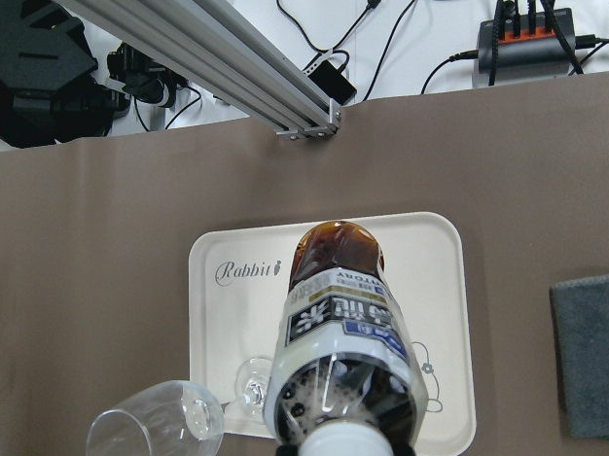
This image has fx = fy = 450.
Input: Check: pixel (562,189) nearer than 82 centimeters to camera? Answer yes or no.
Output: yes
Input: Could you estimate how far pixel (584,123) is from the camera?
Output: 38.4 centimeters
Input: How much farther into the scene does pixel (60,298) lie than pixel (383,353)?
Output: 49.2 centimeters
Input: Can you measure pixel (535,337) to pixel (517,445)?
Output: 9.4 centimeters
